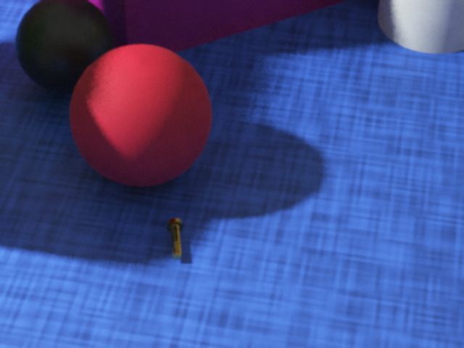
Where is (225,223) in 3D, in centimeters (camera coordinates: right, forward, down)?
(-0.3, 54.7, 2.3)

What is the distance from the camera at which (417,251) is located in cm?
53.6

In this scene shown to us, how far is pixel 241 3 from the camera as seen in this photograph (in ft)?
2.102

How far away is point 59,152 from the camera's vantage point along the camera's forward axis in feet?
1.907

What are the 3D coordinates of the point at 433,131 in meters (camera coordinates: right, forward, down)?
(0.102, 0.596, -0.022)

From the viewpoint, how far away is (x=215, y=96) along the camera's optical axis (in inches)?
24.18

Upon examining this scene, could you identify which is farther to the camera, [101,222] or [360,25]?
[360,25]

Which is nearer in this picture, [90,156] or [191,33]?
[90,156]

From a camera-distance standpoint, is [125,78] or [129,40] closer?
[125,78]

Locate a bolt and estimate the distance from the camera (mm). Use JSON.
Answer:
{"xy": [175, 230], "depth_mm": 536}

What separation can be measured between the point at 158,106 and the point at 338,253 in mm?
106

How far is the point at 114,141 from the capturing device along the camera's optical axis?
1.714 ft

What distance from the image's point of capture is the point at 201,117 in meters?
0.534

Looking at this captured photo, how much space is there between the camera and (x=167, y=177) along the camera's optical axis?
54.1 centimetres

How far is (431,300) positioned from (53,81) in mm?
218

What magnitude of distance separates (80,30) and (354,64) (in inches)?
5.97

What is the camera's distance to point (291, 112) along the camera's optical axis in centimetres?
60.5
